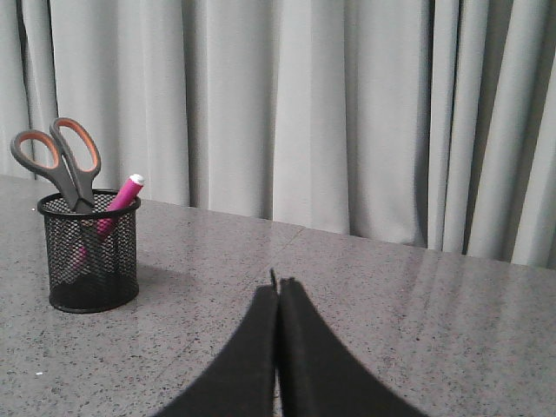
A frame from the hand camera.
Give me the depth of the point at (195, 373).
32.0 cm
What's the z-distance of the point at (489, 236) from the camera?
61.9 cm
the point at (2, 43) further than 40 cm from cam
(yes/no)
yes
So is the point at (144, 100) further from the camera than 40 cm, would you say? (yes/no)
yes
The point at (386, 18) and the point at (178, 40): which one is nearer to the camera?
the point at (386, 18)
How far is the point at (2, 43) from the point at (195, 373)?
77.4 cm
